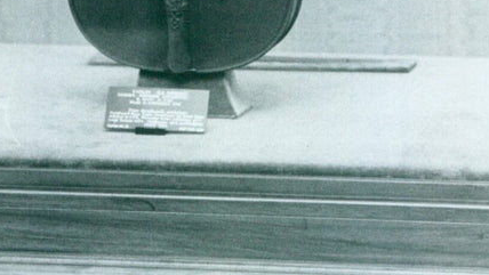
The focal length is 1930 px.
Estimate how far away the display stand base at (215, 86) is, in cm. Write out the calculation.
Endpoints: (138, 85), (236, 88)
Physical span ≈ 10.2 cm
Apparent span = √((236 − 138)² + (88 − 85)²) = 98 px
Depth = focal length × physical span / apparent span = 1930 × 10.2 / 98 = 200.9 cm
